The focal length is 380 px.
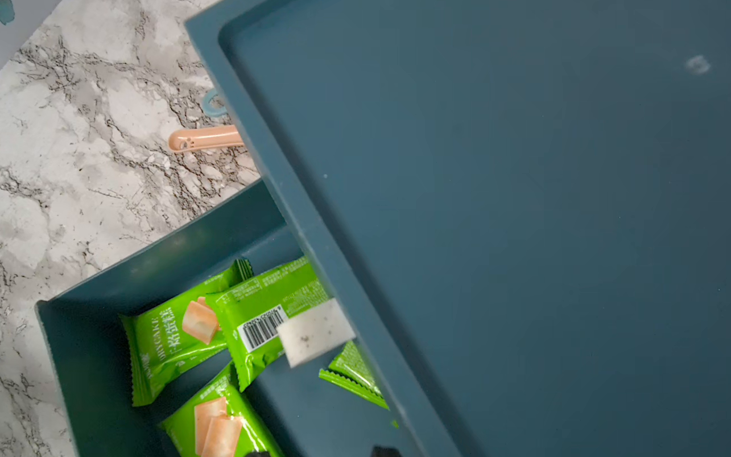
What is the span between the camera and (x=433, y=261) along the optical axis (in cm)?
9.2

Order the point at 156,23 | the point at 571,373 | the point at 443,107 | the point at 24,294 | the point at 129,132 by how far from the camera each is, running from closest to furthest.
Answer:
the point at 571,373 < the point at 443,107 < the point at 24,294 < the point at 129,132 < the point at 156,23

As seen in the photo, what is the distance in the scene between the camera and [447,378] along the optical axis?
0.082 metres

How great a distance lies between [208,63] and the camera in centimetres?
10.8

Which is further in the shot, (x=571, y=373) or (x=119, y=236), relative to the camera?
(x=119, y=236)

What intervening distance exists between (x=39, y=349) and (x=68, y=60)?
310 millimetres

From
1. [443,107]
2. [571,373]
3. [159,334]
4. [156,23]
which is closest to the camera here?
[571,373]

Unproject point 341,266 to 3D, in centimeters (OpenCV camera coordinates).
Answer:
(-0.6, 0.8, 8.8)

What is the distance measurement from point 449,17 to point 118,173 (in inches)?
14.15

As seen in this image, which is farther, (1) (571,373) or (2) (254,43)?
(2) (254,43)

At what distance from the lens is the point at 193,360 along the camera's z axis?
0.209 meters

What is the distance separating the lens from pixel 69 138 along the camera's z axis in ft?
1.215

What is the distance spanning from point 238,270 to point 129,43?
344mm

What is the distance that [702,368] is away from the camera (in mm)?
85

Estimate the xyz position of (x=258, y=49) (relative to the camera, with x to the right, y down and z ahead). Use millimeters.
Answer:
(-33, -49, 114)

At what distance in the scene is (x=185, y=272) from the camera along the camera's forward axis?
0.741 ft

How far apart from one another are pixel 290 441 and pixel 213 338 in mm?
70

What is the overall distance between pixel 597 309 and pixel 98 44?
1.746 ft

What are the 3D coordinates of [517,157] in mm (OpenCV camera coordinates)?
(36, -16, 103)

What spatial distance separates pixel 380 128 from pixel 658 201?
0.065m

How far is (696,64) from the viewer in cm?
11.1

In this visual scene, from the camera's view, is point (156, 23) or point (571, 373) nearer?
point (571, 373)

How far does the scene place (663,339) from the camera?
87 millimetres
